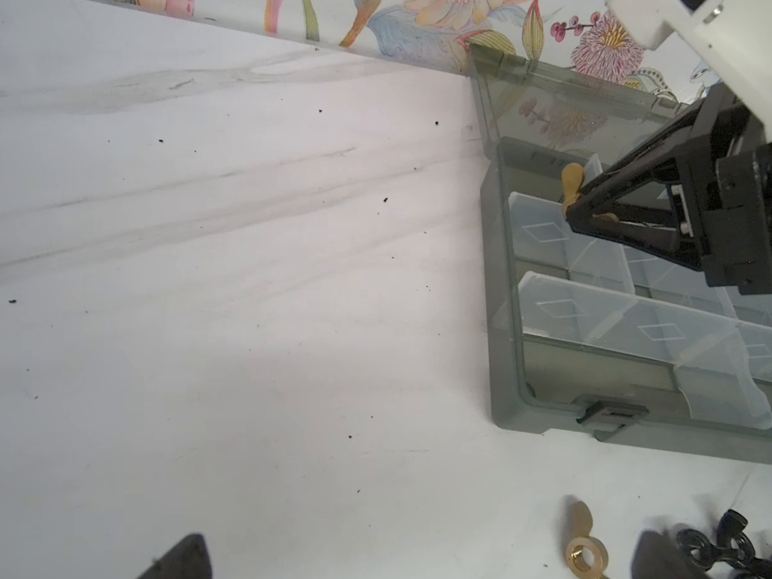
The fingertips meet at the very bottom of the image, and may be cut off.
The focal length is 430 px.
Distance from the claw tips to the brass wing nut at (580,544) is estimated at one hundred sixty-three millimetres.
